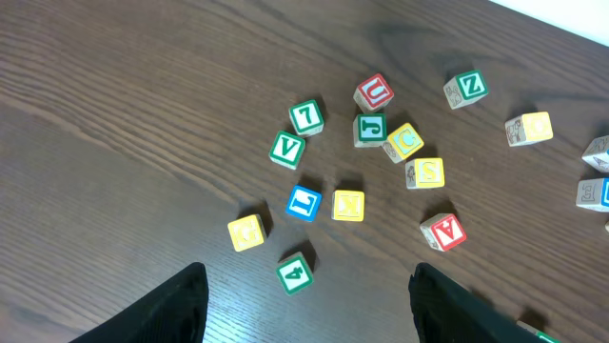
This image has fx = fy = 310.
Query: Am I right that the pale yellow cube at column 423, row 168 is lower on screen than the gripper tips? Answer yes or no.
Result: No
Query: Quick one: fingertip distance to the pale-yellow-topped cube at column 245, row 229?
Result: 0.226 m
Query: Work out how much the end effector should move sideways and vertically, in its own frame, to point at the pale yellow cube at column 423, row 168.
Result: 0.122 m right, 0.066 m down
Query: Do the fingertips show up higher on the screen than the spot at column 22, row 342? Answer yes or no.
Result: Yes
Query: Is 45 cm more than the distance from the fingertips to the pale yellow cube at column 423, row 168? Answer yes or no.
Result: Yes
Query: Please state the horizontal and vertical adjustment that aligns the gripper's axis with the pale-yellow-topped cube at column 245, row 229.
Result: 0.061 m left, 0.117 m down
